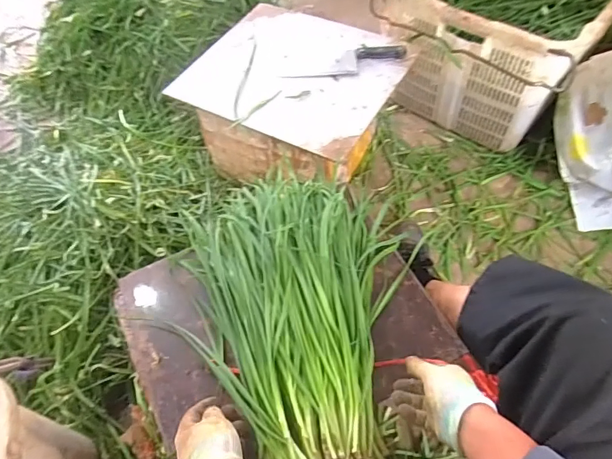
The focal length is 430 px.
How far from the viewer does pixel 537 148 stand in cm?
111.2

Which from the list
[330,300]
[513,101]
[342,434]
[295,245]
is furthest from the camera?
[513,101]

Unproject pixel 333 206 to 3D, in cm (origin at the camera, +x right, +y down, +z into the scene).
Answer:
(4.9, -4.1, 76.1)

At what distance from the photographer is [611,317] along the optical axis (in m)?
0.455

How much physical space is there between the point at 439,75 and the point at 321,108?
0.379 meters

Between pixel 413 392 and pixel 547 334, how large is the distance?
0.190 meters

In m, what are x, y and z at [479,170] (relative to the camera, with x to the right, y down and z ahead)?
(0.458, -0.155, 1.132)

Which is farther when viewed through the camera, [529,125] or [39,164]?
[39,164]

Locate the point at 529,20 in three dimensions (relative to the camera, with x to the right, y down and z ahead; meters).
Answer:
(0.559, -0.521, 1.070)

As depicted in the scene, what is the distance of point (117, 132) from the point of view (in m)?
1.233

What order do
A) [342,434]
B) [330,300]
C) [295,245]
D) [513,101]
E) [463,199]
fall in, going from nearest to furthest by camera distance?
[342,434], [330,300], [295,245], [513,101], [463,199]

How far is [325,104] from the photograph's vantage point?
35.64 inches

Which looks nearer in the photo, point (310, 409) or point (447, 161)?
point (310, 409)

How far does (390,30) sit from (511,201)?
0.552 m

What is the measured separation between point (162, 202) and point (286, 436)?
73.8cm

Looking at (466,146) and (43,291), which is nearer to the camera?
(43,291)

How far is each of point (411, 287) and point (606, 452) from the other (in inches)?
12.98

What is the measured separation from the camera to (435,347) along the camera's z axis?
0.646m

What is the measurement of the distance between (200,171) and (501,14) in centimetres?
89.1

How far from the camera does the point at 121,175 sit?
3.636 ft

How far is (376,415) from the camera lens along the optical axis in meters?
0.838

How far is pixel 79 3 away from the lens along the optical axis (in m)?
1.325

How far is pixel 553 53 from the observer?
0.846 metres
